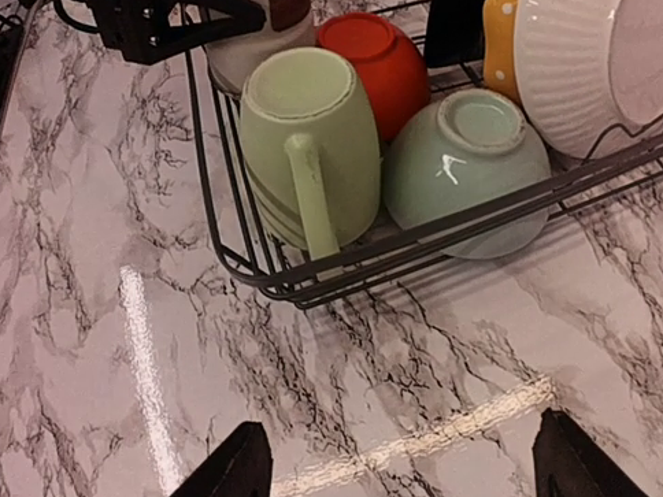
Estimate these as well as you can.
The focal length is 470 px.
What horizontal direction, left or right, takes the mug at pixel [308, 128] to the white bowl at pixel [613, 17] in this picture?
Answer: right
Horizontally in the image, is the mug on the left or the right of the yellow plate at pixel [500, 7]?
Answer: left
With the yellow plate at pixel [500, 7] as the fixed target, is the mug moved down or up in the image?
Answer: up
